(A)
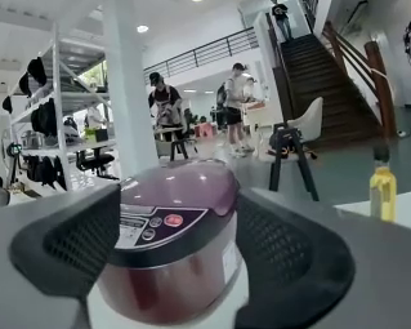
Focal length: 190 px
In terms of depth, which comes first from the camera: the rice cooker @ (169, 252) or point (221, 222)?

The rice cooker @ (169, 252)

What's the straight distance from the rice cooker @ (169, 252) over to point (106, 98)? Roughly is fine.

1.6 m

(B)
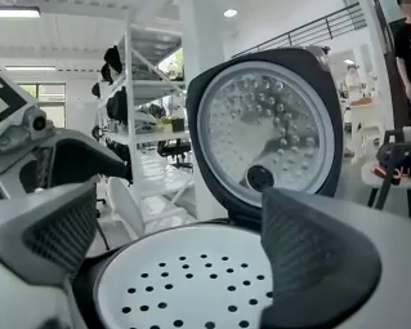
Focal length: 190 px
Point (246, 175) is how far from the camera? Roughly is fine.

0.3 m

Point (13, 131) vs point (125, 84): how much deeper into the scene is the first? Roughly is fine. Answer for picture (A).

0.7 m

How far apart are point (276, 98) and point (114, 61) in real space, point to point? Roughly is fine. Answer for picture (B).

1.5 m

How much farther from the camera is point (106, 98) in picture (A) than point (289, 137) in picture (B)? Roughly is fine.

1.2 m

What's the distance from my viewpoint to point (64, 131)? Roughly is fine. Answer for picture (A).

1.1 m

